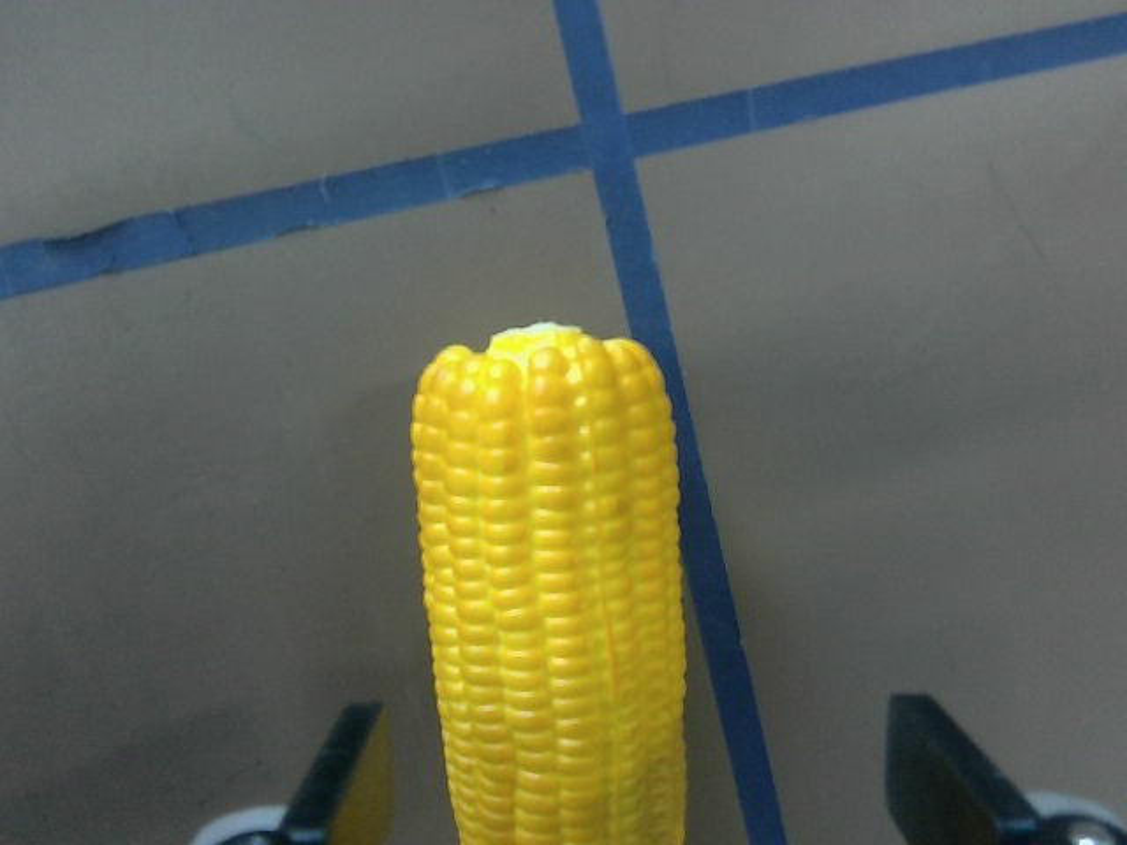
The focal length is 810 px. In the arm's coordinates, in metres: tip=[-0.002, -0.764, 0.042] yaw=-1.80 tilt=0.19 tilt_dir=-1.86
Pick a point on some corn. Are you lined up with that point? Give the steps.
Corn: at (541, 435)
Going straight down, the gripper lands at: (631, 717)
Error right in the picture ≈ -0.019 m
Error up in the picture ≈ 0.058 m
Picture right, in the arm's axes = (cos(yaw), sin(yaw)) = (cos(-1.80), sin(-1.80)) = (-0.227, -0.974)
Picture up, in the arm's axes = (-sin(yaw), cos(yaw)) = (0.974, -0.227)
Move = error right · picture right + error up · picture up = -0.019 · (-0.227, -0.974) + 0.058 · (0.974, -0.227) = (0.061, 0.005) m
New position = tip + move = (-0.002, -0.764) + (0.061, 0.005) = (0.059, -0.759) m
Distance to move = √(0.061² + 0.005²) = 0.061 m
Lined up (within 0.02 m)? 0.061 ≥ 0.02, so no
